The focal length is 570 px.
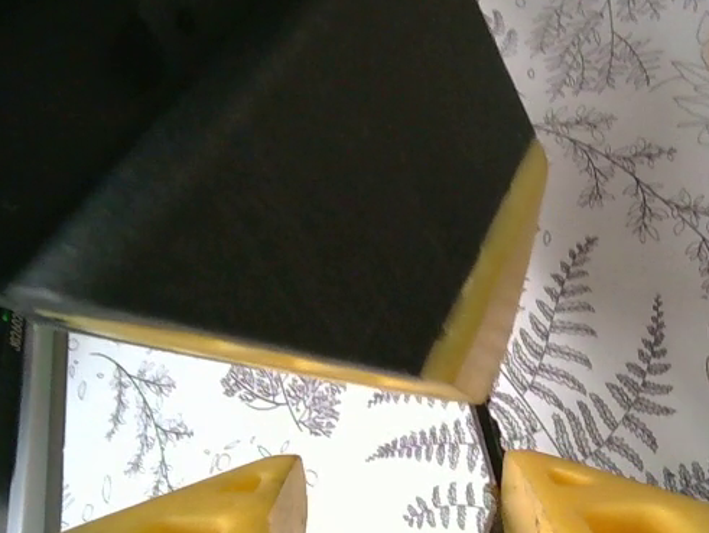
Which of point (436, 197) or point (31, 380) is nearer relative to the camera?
point (436, 197)

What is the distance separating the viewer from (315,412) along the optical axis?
0.656 ft

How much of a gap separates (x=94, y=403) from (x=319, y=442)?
125 mm

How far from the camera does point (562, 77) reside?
0.712 feet

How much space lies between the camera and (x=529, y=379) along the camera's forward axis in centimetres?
16.7

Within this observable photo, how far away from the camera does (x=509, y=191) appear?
0.067 m

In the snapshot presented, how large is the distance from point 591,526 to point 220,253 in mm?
56

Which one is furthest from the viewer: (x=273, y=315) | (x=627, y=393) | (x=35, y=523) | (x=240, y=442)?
(x=35, y=523)

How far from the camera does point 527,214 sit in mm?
70

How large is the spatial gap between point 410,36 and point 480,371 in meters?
0.040

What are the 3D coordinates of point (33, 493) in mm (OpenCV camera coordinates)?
(-138, 98, 252)

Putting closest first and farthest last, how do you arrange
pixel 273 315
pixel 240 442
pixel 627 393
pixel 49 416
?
pixel 273 315, pixel 627 393, pixel 240 442, pixel 49 416

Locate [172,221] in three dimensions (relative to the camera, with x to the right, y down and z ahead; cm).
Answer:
(-1.4, -0.3, 4.5)

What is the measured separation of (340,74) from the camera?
0.178 ft

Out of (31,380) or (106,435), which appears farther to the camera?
(31,380)

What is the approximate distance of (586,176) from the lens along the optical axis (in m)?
0.190

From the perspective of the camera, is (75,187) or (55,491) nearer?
(75,187)

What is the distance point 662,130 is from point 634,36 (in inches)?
1.93

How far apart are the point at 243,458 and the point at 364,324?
0.169 metres

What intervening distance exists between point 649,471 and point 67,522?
219 millimetres

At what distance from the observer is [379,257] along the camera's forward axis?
56 mm

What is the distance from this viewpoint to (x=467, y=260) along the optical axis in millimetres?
63

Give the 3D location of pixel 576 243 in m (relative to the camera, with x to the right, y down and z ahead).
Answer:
(0.073, -0.008, 0.180)
